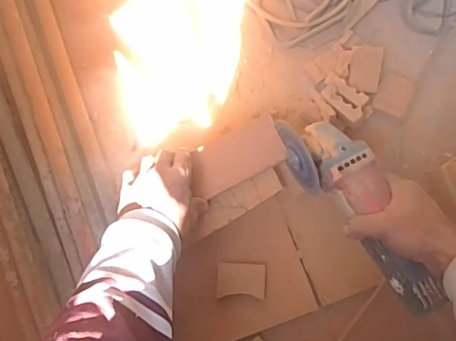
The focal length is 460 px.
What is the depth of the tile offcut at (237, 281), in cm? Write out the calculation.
Opposite edges: (216, 281), (266, 281)
Physical size ≈ 6.6 cm
Apparent size = 266 − 216 = 50 px
Distance = focal length × physical size / apparent size = 460 × 6.6 / 50 = 60.7 cm
